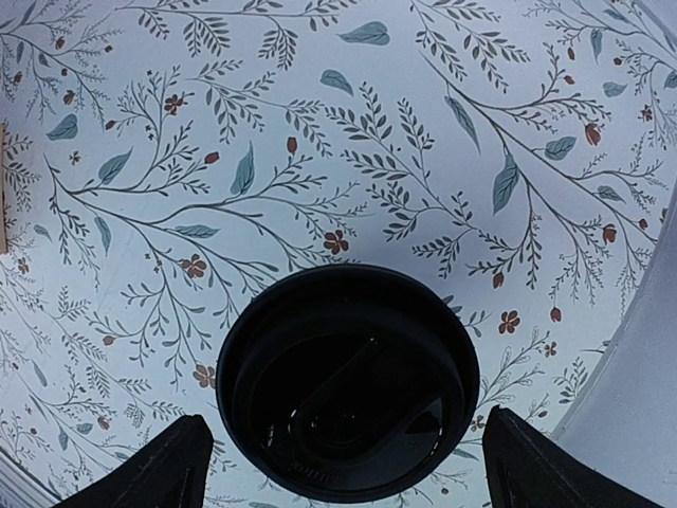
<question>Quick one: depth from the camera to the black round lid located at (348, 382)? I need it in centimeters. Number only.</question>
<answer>10</answer>
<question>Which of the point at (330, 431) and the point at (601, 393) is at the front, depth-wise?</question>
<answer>point at (330, 431)</answer>
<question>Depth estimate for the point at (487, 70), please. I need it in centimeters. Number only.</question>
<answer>20</answer>
